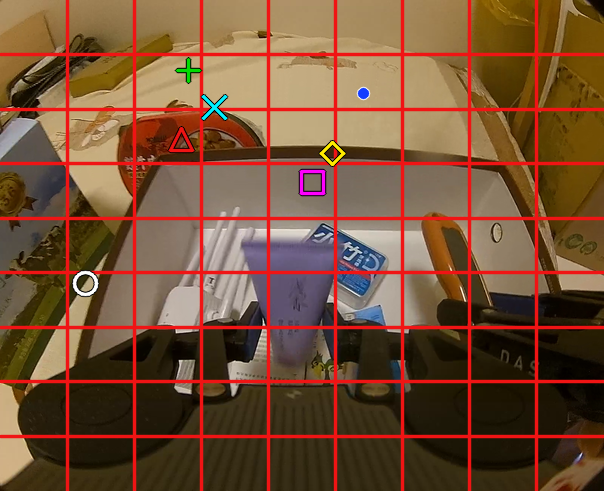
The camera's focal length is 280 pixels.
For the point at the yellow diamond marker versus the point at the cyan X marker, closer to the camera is the point at the yellow diamond marker.
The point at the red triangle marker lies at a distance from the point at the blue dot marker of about 40.2 centimeters.
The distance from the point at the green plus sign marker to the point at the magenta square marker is 65.4 centimeters.
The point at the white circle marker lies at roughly 29.1 centimeters from the camera.
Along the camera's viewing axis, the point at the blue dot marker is 51.3 centimeters out.
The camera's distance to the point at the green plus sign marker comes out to 64.5 centimeters.
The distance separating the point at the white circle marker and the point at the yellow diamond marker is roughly 33.7 centimeters.
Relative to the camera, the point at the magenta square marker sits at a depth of 25.6 centimeters.
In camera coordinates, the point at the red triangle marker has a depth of 28.2 centimeters.
